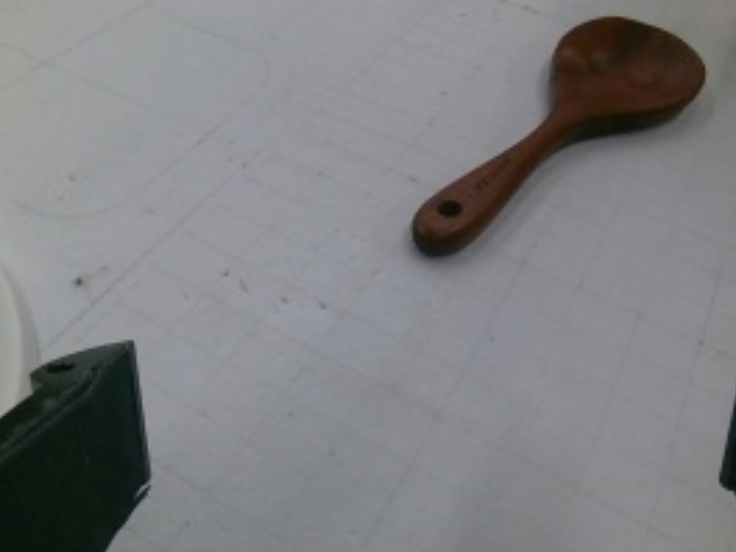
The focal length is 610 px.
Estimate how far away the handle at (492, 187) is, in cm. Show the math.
True span ≈ 1.9 cm
Edges: (475, 170), (507, 201)
Span in pixels = sqrt((507 - 475)^2 + (201 - 170)^2) = 45 px
Distance = focal length * true span / span in pixels = 610 * 1.9 / 45 = 25.8 cm
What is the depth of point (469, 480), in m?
0.187
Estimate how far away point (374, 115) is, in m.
0.290
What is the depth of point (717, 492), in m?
0.191
